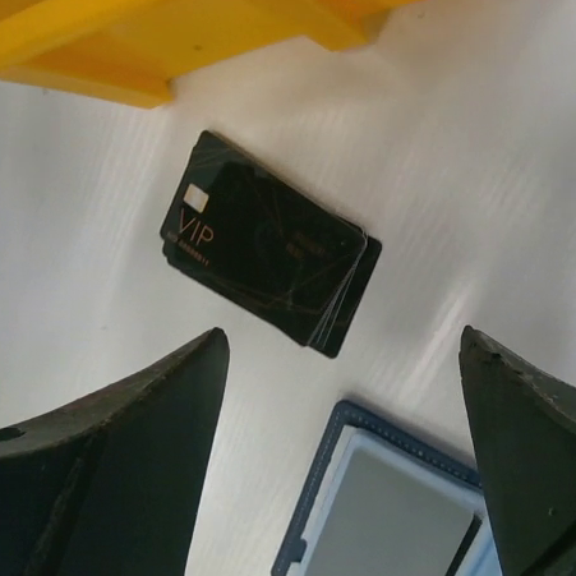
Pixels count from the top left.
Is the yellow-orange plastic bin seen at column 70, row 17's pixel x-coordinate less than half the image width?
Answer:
yes
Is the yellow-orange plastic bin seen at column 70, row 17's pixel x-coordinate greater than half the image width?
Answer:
no
